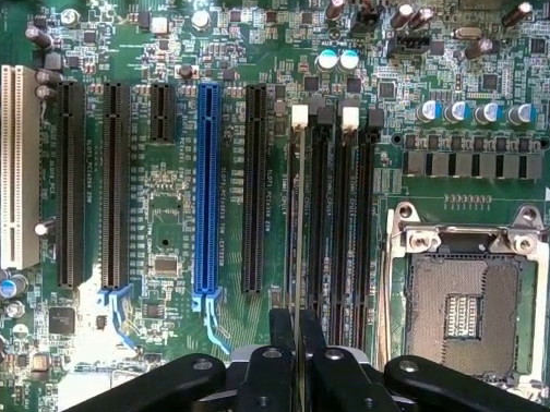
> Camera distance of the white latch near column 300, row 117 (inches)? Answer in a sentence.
Measured from the camera, the white latch near column 300, row 117 is 6.8in away.
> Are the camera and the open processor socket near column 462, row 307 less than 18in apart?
yes
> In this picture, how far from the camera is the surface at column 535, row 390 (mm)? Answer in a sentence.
In camera coordinates, the surface at column 535, row 390 has a depth of 201mm.
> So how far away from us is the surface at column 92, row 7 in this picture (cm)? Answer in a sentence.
From where the picture was taken, the surface at column 92, row 7 is about 18.5cm away.
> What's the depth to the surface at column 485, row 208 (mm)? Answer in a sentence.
The surface at column 485, row 208 appears at a camera distance of 196mm.
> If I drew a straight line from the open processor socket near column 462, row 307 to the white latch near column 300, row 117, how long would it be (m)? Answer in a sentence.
The estimated distance from the white latch near column 300, row 117 to the open processor socket near column 462, row 307 is 0.113m.
